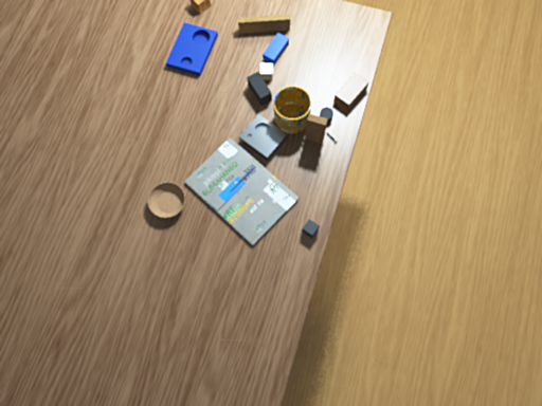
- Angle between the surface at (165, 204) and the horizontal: 0 deg
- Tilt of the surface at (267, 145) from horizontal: 1 deg
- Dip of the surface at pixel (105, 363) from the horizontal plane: 0 deg
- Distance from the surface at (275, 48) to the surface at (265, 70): 2.7 in
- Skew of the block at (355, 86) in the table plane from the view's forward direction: 43 deg
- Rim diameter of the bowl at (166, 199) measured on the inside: 3.2 in
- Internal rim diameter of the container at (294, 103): 3.2 in
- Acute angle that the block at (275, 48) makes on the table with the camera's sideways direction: 58 deg
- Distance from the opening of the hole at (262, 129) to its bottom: 0.3 in
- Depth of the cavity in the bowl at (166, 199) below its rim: 0.7 in
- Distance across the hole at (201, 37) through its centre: 1.8 in
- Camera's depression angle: 72 deg
